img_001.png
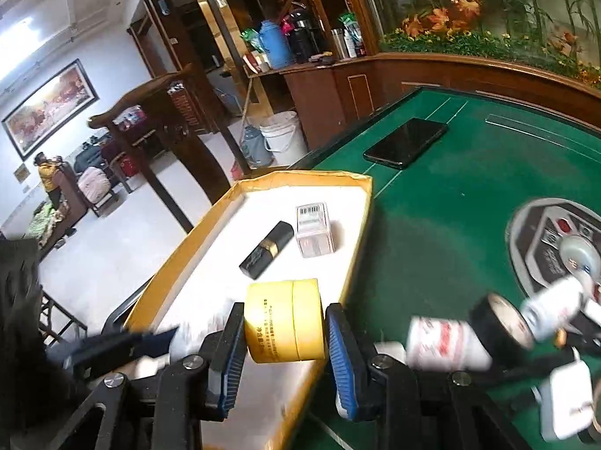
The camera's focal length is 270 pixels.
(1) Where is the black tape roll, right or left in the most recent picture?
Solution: right
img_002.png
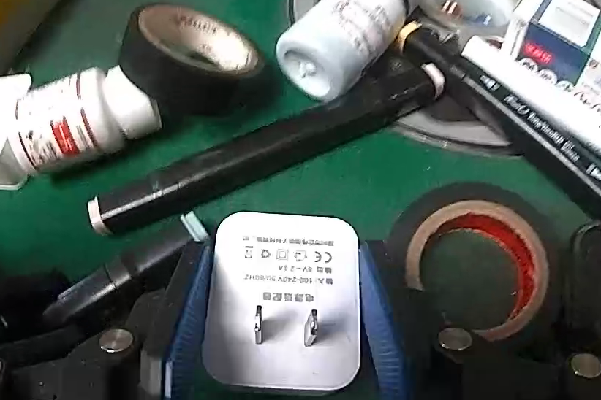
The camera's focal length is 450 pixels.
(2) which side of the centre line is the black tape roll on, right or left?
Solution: left
